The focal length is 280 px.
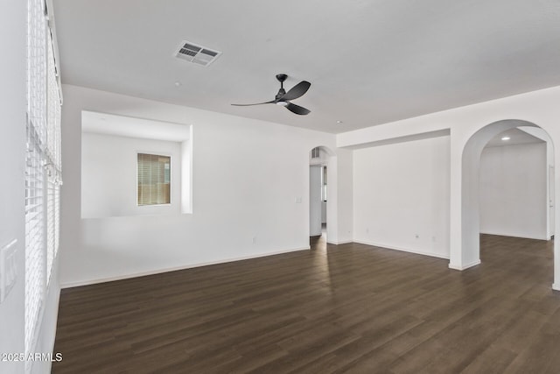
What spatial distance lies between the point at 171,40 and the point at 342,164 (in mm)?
5342

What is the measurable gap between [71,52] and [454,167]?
5767mm

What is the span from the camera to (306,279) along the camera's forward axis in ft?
14.3

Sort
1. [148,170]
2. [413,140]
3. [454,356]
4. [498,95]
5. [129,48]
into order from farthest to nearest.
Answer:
[148,170] > [413,140] > [498,95] > [129,48] > [454,356]

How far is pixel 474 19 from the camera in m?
2.44

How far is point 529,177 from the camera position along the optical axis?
26.2 feet

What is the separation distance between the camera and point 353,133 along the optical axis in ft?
22.4

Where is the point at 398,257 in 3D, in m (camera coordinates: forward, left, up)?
(5.76, -2.41, -1.44)

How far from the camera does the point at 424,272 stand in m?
4.75

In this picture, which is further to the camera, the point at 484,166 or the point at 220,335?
the point at 484,166

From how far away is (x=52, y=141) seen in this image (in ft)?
8.00

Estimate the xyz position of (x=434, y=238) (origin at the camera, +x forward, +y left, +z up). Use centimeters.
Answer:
(592, -322, -108)

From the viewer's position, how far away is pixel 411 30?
2.60 m

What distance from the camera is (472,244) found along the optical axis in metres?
5.22

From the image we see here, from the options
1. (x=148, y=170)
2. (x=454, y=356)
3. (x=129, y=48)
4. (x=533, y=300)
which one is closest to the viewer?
(x=454, y=356)

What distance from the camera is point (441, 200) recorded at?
5.83 metres

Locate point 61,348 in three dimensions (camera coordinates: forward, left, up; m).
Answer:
(2.51, 1.93, -1.43)

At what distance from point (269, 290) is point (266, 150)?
3.02 meters

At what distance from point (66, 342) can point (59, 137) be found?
2.27 metres

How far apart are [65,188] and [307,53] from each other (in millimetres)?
3719

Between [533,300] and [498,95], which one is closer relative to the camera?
[533,300]

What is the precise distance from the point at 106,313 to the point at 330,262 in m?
3.67

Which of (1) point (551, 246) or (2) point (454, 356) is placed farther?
(1) point (551, 246)
